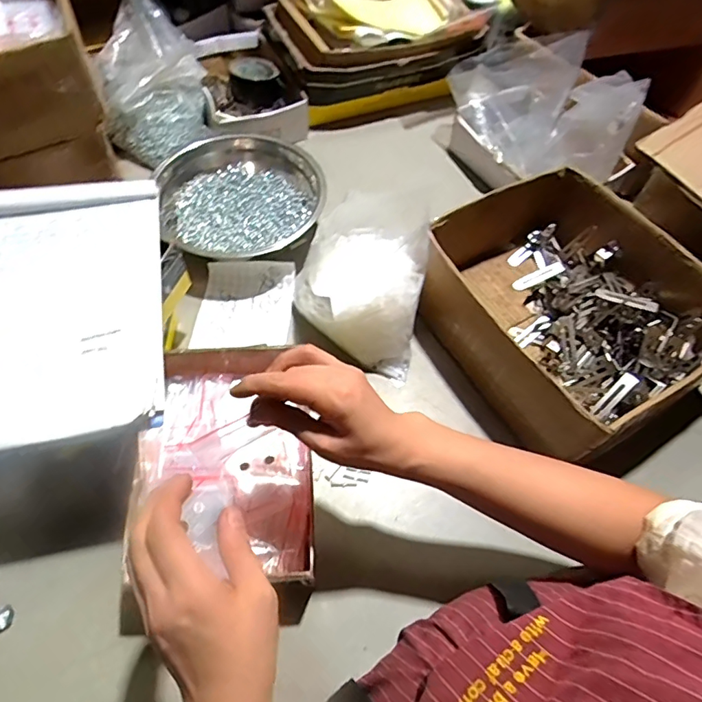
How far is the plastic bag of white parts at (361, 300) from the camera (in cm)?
62.5
